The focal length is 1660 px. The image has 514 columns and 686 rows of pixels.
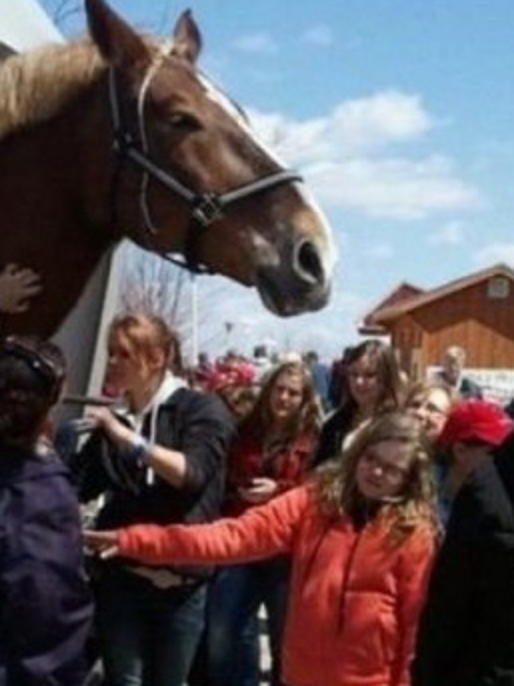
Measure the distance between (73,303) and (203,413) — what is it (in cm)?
56

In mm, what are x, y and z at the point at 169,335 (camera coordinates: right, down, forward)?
(-272, -24, 5117)

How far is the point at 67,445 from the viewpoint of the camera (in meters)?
5.36

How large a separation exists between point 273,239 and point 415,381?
266cm

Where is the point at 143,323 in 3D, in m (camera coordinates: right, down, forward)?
(-0.35, -0.06, 5.03)

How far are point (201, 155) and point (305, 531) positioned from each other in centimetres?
116

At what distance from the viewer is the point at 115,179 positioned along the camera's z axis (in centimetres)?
454

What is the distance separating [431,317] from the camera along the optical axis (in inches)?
1980

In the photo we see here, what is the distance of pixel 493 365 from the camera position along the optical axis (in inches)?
1984

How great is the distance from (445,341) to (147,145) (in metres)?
45.1

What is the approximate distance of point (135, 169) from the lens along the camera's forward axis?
450 cm

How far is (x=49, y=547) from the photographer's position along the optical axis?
12.2 feet

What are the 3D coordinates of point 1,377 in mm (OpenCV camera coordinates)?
(-571, 76, 3689)

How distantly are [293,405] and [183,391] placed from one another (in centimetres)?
247

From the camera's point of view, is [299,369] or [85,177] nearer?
[85,177]

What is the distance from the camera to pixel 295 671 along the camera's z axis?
4.76m

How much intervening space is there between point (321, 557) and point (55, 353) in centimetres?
132

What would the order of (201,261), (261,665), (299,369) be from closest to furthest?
(201,261), (299,369), (261,665)

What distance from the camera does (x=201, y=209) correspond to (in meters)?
4.42

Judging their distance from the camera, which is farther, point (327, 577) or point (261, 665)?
point (261, 665)

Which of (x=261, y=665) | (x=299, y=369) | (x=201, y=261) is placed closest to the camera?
(x=201, y=261)

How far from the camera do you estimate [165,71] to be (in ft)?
15.0

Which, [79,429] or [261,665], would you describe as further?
[261,665]
